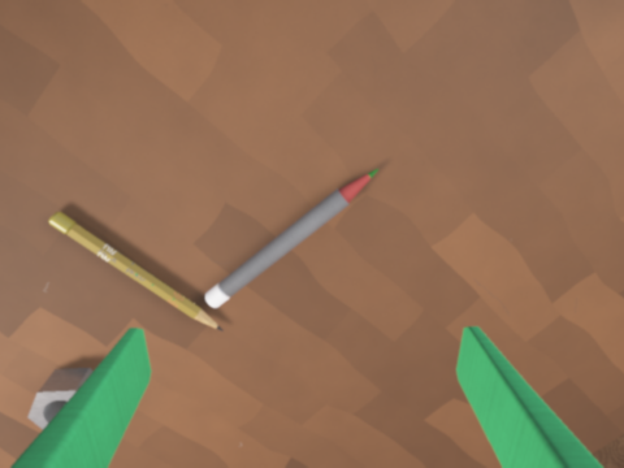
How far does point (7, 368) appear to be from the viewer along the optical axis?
0.209 metres

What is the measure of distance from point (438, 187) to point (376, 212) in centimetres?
3.1

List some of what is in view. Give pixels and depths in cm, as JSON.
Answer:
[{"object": "pen", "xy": [286, 241], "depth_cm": 18.2}, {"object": "pencil", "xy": [129, 268], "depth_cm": 18.5}]

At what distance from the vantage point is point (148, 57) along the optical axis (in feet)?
0.516

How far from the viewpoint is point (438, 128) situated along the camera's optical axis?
0.579ft

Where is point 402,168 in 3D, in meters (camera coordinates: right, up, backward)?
(0.041, 0.030, -0.182)

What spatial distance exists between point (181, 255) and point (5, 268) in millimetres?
84

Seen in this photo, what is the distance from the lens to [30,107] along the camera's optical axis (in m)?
0.161

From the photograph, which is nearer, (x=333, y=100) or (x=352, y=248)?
(x=333, y=100)

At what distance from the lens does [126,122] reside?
6.53 inches

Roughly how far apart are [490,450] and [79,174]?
0.285m

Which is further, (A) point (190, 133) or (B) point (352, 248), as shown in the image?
(B) point (352, 248)

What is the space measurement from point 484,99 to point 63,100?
0.579ft

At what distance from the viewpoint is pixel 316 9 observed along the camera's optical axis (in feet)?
0.509

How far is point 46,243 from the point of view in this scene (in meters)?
0.184

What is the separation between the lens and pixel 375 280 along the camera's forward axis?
0.669 ft

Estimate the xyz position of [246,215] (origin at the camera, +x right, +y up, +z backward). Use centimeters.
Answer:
(-3.1, 0.9, -18.5)
